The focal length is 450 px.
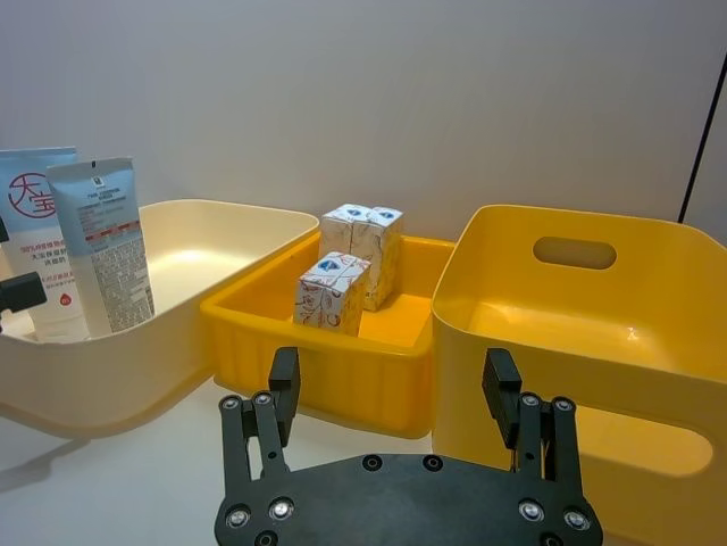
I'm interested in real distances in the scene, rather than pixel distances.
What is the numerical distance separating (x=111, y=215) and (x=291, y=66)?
0.925 ft

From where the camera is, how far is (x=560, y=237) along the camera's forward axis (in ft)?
1.514

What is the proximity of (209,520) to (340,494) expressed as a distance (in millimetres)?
190

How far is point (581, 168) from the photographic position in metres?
0.442

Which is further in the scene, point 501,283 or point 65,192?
point 501,283

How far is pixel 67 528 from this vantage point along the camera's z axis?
9.82 inches

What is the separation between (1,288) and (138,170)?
45.6 cm

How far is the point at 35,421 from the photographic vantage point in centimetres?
31.9

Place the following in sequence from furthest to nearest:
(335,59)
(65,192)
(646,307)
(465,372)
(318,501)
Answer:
(335,59) > (646,307) > (65,192) > (465,372) > (318,501)

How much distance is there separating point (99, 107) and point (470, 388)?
66.0 cm

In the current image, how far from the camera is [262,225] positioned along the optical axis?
0.591 metres

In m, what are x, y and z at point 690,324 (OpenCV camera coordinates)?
(0.285, 0.045, 0.388)

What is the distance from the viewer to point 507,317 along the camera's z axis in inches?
19.03

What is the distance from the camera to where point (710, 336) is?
34.9cm

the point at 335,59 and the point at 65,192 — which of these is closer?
the point at 65,192

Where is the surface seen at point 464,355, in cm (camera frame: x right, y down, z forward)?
(5.1, 4.2, 23.0)

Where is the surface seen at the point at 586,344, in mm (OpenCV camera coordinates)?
(221, 71, 444)

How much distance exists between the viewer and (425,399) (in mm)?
312

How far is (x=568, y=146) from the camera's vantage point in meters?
0.439

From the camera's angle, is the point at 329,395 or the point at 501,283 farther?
the point at 501,283

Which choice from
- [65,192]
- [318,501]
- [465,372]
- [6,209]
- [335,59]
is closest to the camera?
[318,501]

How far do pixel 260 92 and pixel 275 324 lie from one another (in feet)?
1.116

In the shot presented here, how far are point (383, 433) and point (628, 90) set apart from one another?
0.373 metres
